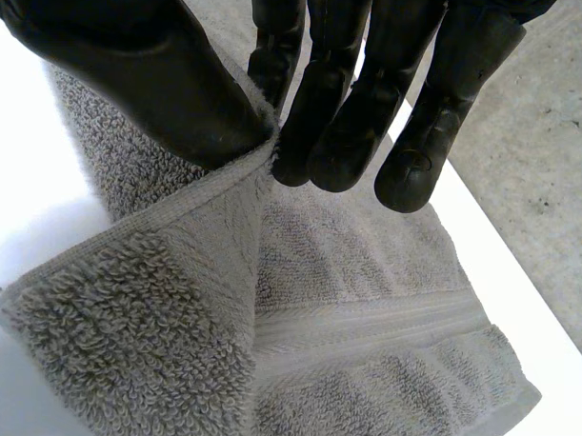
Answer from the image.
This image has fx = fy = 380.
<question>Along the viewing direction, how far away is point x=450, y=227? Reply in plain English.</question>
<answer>Point x=450, y=227 has a depth from the camera of 50.8 cm.</answer>
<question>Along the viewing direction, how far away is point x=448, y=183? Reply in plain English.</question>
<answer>Point x=448, y=183 has a depth from the camera of 58.0 cm.</answer>
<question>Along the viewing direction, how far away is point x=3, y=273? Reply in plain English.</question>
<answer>Point x=3, y=273 has a depth from the camera of 21.0 cm.</answer>
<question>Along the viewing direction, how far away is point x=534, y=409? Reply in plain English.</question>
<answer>Point x=534, y=409 has a depth from the camera of 41.4 cm.</answer>
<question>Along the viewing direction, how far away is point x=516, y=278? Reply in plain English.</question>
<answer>Point x=516, y=278 has a depth from the camera of 54.0 cm.</answer>
